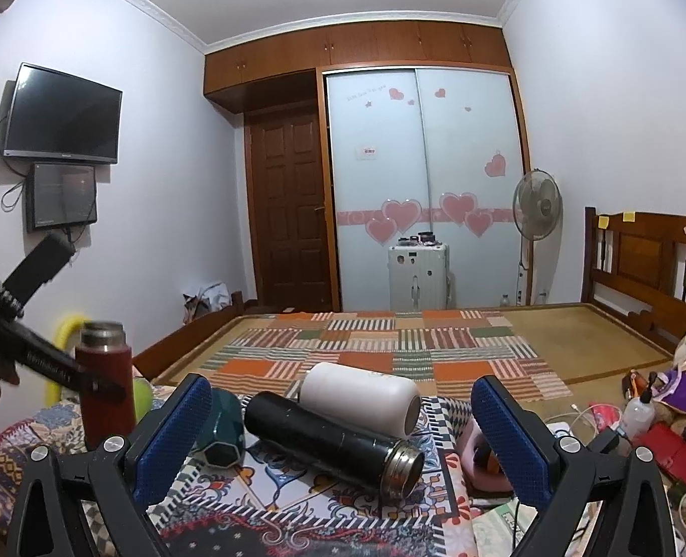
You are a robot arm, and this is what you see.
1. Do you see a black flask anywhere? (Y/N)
Y
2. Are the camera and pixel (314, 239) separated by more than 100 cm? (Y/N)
Y
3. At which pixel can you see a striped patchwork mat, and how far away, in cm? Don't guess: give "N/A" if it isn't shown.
(389, 346), 108.5 cm
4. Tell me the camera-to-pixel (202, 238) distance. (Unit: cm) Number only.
228.4
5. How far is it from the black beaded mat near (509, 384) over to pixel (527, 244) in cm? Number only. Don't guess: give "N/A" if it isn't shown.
N/A
